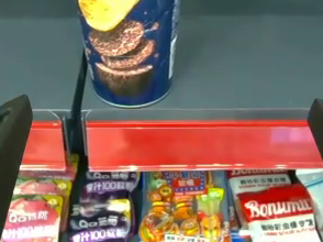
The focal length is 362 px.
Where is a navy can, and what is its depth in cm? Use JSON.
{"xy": [123, 21], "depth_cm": 22.7}
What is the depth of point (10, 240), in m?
0.62
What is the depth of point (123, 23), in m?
0.23
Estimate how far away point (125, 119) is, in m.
0.27
